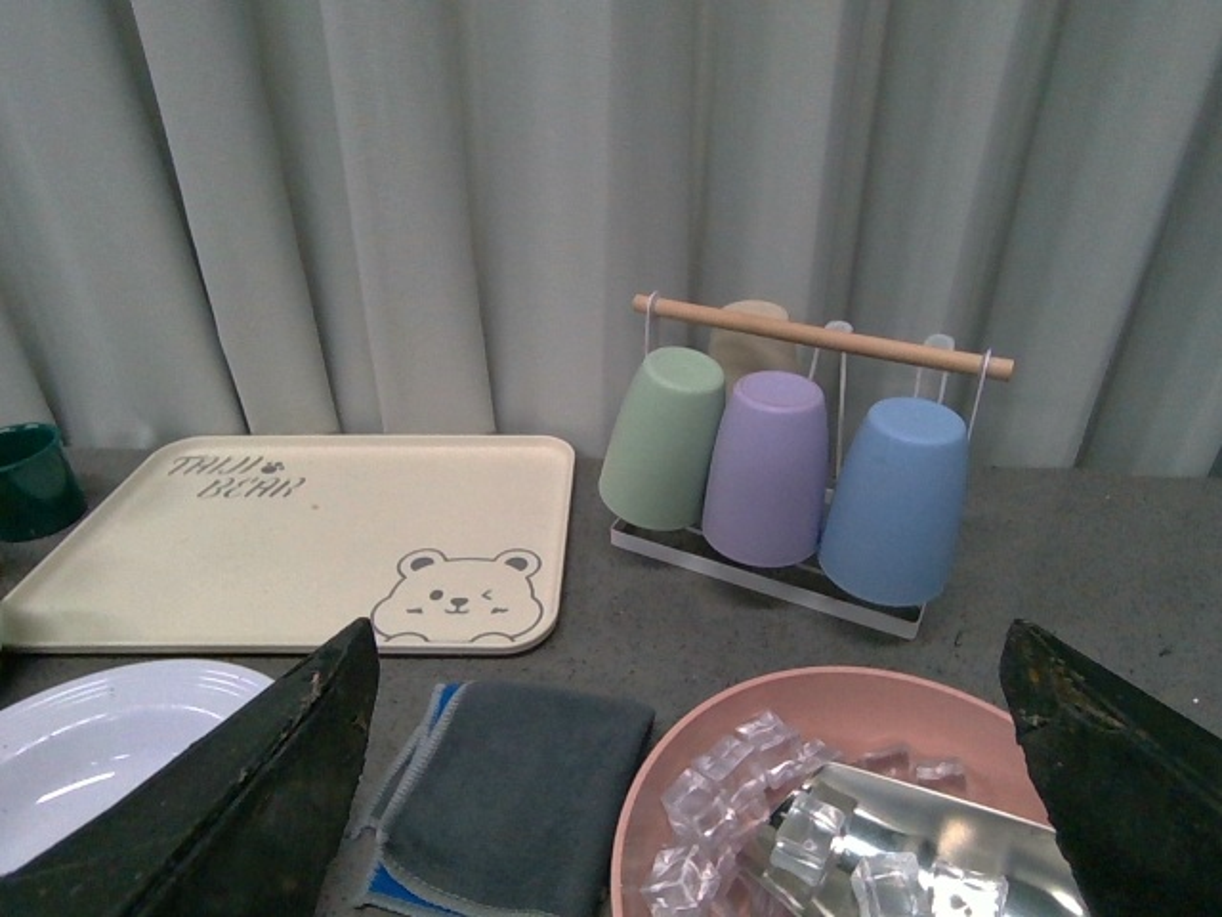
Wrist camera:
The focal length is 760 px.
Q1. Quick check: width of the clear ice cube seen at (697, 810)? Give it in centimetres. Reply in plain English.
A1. The real-world width of the clear ice cube seen at (697, 810) is close to 2.4cm.

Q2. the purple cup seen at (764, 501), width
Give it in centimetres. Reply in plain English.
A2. The width of the purple cup seen at (764, 501) is 7.0cm.

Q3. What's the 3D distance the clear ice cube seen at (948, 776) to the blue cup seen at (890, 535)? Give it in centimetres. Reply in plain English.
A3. A straight line from the clear ice cube seen at (948, 776) to the blue cup seen at (890, 535) would be 14.1cm long.

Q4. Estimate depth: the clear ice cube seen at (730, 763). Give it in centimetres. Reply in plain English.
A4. The clear ice cube seen at (730, 763) lies at roughly 32.4cm from the camera.

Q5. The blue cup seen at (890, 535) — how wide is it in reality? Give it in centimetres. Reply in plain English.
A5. For the blue cup seen at (890, 535), the width is 6.8cm.

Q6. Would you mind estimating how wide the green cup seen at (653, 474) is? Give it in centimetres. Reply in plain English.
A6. The real-world width of the green cup seen at (653, 474) is close to 6.8cm.

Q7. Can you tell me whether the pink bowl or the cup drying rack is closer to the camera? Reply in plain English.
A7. In the comparison between the pink bowl and the cup drying rack, the closer to the camera is the pink bowl.

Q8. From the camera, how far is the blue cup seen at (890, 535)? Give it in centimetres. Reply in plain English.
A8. Along the camera's viewing axis, the blue cup seen at (890, 535) is 42.8cm out.

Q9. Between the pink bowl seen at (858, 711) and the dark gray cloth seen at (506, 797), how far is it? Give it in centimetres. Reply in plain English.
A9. From the dark gray cloth seen at (506, 797) to the pink bowl seen at (858, 711) it is 17.8cm.

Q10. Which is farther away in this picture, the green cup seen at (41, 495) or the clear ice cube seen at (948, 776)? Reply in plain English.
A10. As for the green cup seen at (41, 495) and the clear ice cube seen at (948, 776), the farther away is the green cup.

